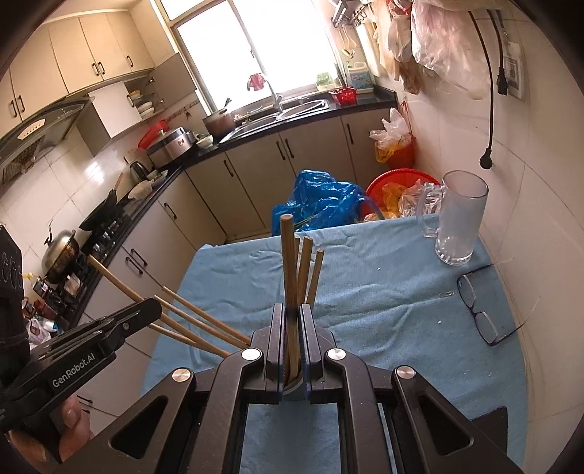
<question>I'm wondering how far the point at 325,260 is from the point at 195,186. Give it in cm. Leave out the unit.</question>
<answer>137.7</answer>
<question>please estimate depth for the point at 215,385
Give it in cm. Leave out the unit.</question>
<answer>6.1</answer>
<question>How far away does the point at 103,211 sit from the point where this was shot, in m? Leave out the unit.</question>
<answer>0.927</answer>
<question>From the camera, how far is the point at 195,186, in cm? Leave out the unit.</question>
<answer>148.3</answer>
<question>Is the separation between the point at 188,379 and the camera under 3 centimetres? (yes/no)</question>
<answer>no</answer>
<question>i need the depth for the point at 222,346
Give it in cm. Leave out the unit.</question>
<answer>37.5</answer>
